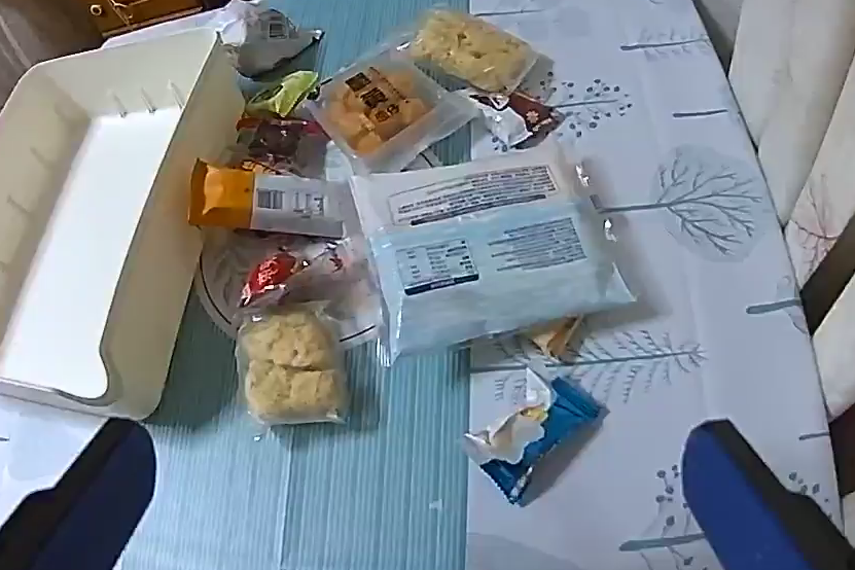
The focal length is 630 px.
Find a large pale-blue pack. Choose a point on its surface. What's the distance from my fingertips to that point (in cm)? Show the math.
Where the fingertips would meet: at (425, 415), depth ≈ 12.9 cm
Large pale-blue pack: at (490, 274), depth ≈ 36.8 cm
Forward = object depth − fingertip depth = 36.8 − 12.9 = 23.9 cm
Right of the fingertips ≈ 4.0 cm
Down from the fingertips ≈ -1.7 cm
Straight-line distance = √(forward² + right² + down²) = √(23.9² + 4.0² + (-1.7)²) = 24.3 cm
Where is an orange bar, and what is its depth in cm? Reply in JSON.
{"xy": [263, 199], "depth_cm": 43.1}
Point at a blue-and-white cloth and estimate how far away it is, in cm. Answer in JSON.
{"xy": [634, 531], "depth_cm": 31.9}
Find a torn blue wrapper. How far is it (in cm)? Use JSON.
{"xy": [536, 433], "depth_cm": 33.4}
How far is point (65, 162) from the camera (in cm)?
57.6
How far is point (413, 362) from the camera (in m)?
0.400
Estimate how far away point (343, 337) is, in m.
0.417
